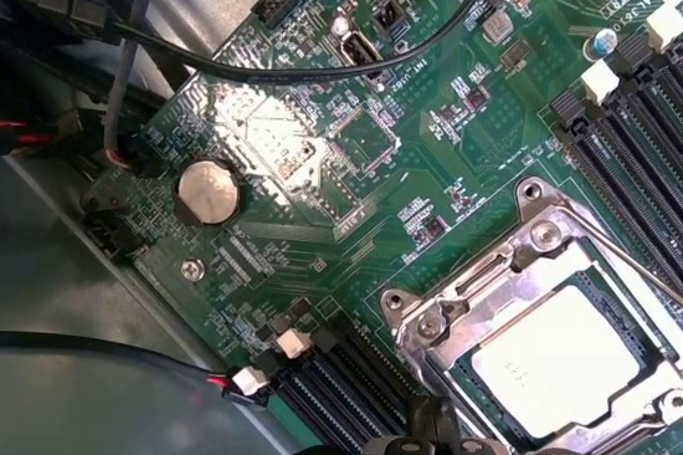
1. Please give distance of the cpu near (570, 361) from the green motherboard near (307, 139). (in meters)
0.109 m
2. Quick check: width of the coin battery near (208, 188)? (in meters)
0.021 m
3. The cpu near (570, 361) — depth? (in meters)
0.155 m
